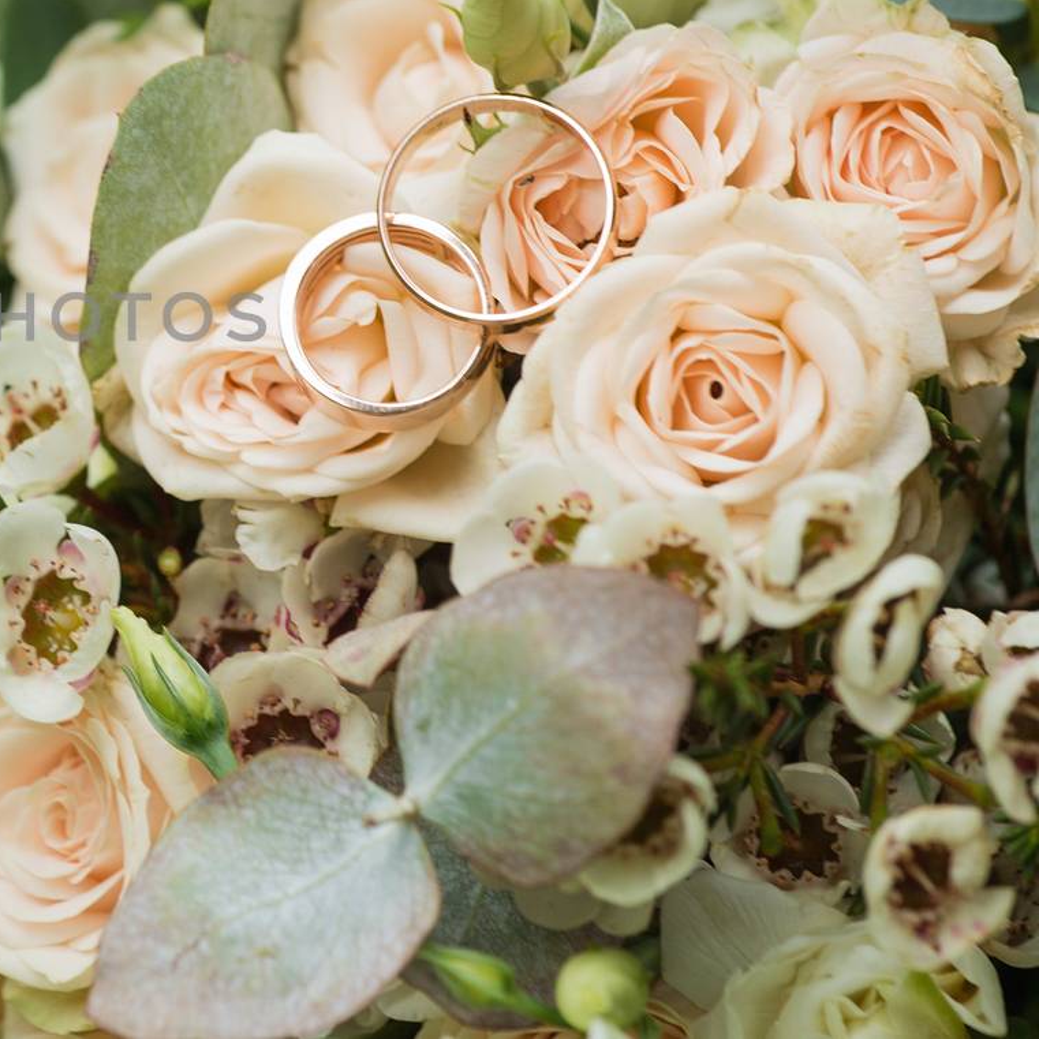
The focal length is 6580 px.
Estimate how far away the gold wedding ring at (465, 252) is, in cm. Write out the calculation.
Endpoints: (374, 211), (618, 211)
True span ≈ 2.4 cm
Span in the image = 618 - 374 = 244 px
Distance = focal length · true span / span in the image = 6580 · 2.4 / 244 = 64.7 cm
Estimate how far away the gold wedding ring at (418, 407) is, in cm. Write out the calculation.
Endpoints: (278, 334), (492, 334)
True span ≈ 2.1 cm
Span in the image = 492 - 278 = 214 px
Distance = focal length · true span / span in the image = 6580 · 2.1 / 214 = 64.6 cm
